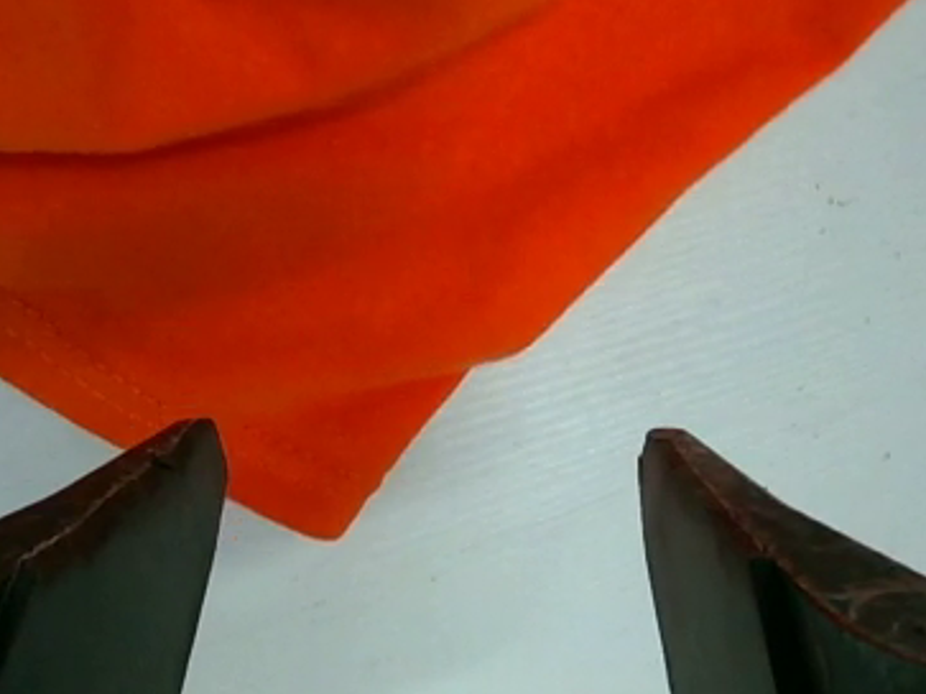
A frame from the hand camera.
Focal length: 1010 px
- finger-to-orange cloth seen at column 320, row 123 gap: 2.6 in
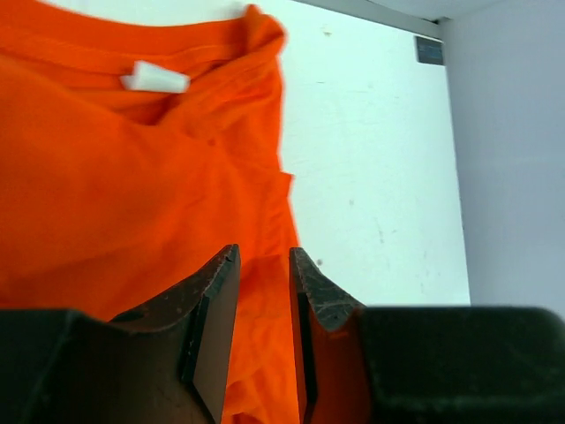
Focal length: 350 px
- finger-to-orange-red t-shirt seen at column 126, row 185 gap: 3.0 in
